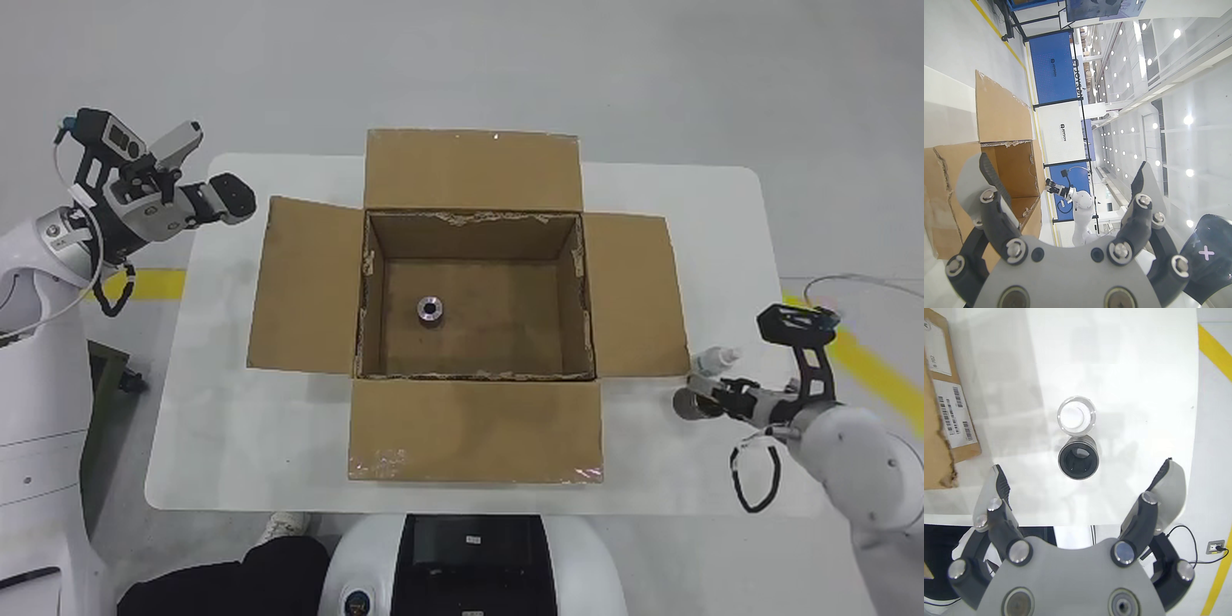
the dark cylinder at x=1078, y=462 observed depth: 22.4 cm.
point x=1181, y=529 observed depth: 91.6 cm.
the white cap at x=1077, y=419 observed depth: 10.9 cm.
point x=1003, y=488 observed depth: 10.1 cm.
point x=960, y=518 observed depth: 32.4 cm.
